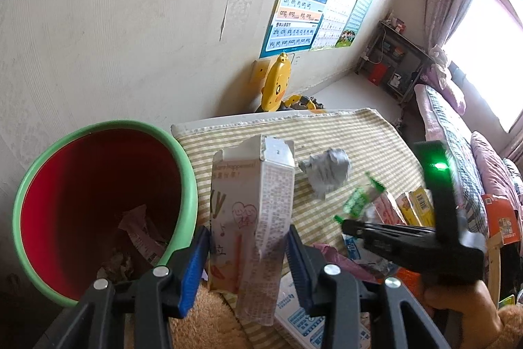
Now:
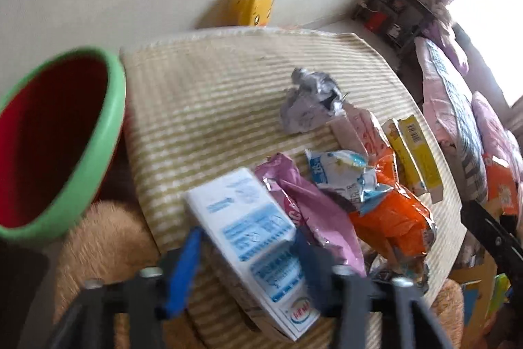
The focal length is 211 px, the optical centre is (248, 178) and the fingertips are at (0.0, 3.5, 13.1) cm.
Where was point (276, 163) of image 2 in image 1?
[323, 252]
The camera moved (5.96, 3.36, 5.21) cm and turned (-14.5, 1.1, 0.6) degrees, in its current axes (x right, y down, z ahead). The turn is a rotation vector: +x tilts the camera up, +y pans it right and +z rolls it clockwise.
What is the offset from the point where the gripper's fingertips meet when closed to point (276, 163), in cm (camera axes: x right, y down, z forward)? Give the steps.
Match in image 1: (323, 252)
Lens distortion: too large to triangulate
Estimated depth: about 16.5 cm
Right of the camera = (x - centre x) * depth / focal length = (276 - 248) * 16.5 / 211 = 2.2 cm
Down from the camera = (y - centre y) * depth / focal length = (163 - 178) * 16.5 / 211 = -1.2 cm
Offset = (right, down, depth) - fingertips = (2.2, -1.2, 16.5) - (0.0, 3.5, 13.1) = (2.2, -4.7, 3.4) cm
Is that point where the fingertips would close? no
